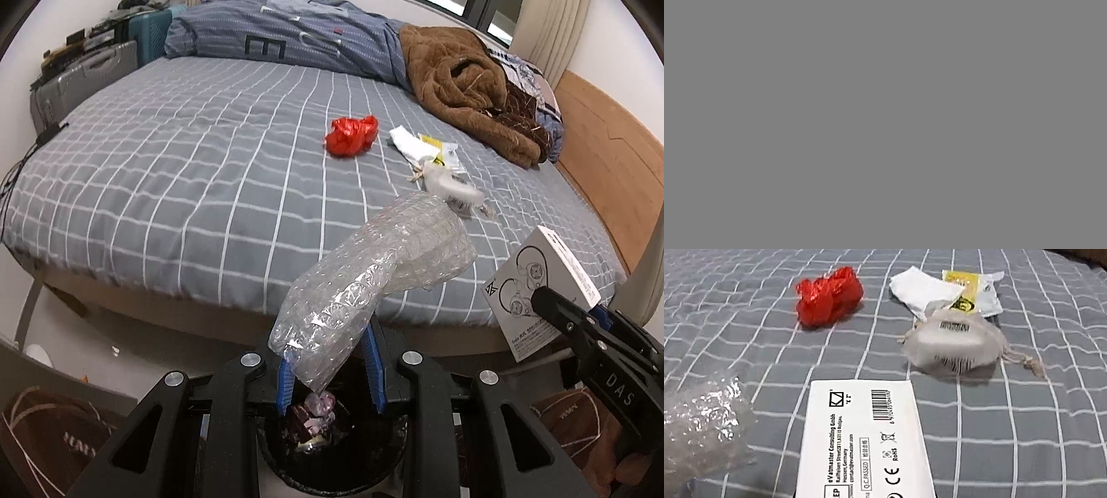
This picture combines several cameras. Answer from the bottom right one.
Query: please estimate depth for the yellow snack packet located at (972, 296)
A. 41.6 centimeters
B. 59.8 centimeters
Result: A
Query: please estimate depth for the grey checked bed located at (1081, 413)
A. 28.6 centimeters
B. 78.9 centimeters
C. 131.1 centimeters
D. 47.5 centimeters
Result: A
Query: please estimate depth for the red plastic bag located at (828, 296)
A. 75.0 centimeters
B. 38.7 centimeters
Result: B
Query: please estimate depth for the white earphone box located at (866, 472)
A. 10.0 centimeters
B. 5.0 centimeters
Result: A
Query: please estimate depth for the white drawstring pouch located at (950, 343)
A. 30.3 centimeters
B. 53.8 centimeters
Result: A
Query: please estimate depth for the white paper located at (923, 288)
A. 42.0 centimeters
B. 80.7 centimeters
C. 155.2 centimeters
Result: A
